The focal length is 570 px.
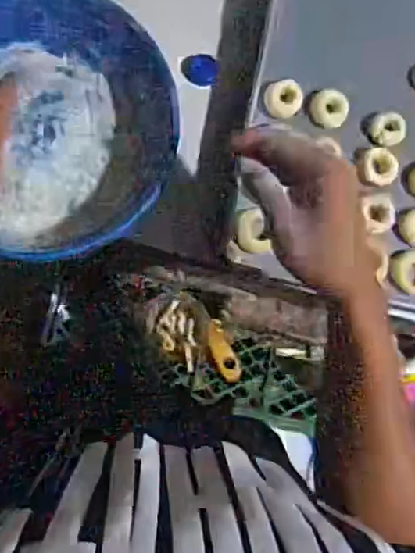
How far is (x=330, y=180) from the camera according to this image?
1.417 feet

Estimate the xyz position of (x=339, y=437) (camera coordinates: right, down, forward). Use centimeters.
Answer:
(9.6, 11.9, 43.2)

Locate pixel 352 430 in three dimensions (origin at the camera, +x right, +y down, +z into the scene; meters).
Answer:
(0.104, 0.113, 0.428)

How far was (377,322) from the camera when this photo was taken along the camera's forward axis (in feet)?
1.434

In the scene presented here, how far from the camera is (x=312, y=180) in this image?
1.429 feet

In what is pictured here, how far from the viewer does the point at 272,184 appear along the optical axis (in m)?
0.419

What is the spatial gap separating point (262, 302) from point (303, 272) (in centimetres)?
27.5

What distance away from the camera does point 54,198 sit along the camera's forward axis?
0.562m

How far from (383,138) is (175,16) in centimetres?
33.3

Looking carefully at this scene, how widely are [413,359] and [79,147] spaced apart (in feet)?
1.662

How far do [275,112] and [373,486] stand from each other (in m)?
0.375

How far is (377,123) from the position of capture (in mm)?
627

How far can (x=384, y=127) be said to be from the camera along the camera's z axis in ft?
2.049

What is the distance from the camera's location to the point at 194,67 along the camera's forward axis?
62.0 centimetres

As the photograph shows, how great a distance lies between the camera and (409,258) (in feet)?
2.029

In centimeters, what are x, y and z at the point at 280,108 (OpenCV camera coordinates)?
(7.4, -17.8, 60.4)
